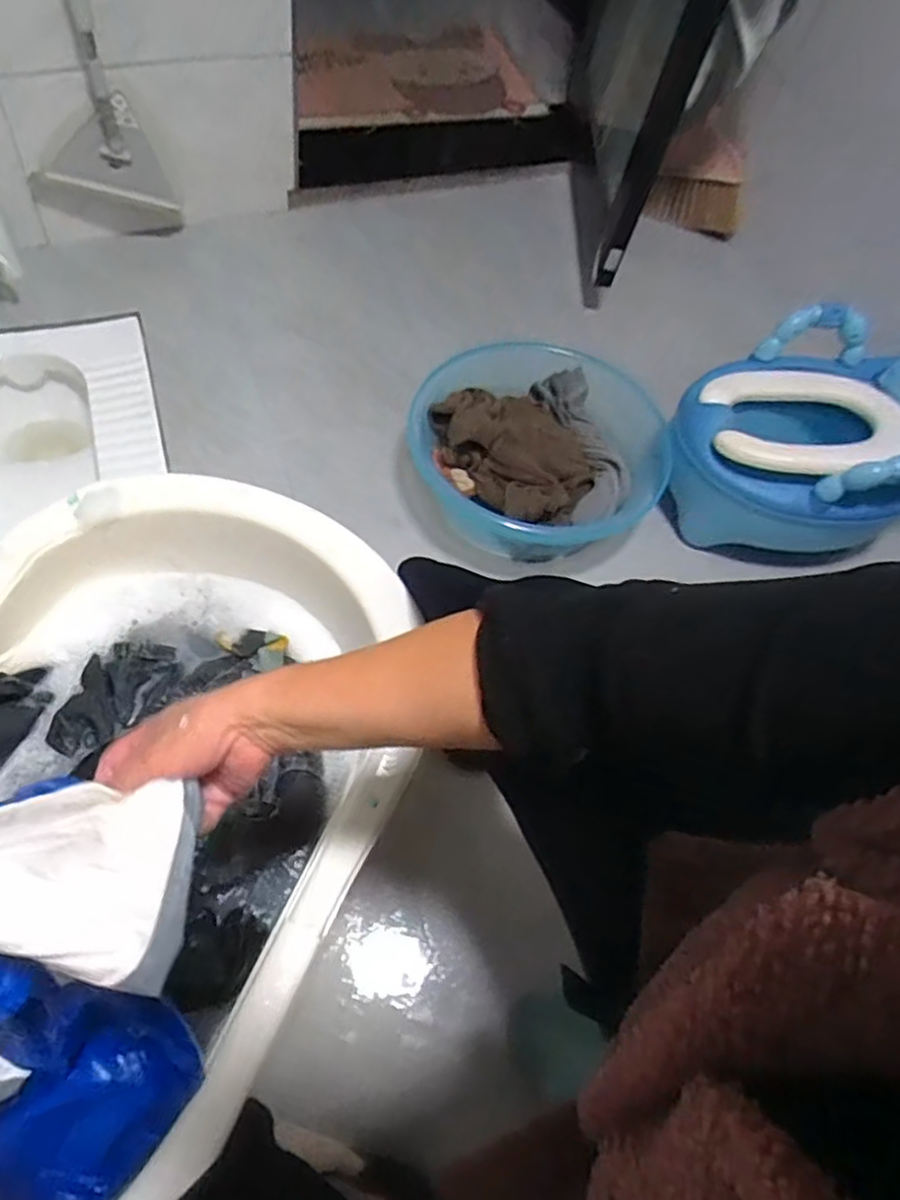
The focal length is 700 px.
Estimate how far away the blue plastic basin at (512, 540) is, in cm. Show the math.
Edge pixels: (405, 448), (669, 448)
True size ≈ 39.3 cm
Size in the image = 669 − 405 = 264 px
Depth = focal length × true size ÷ size in the image = 700 × 39.3 ÷ 264 = 104.2 cm
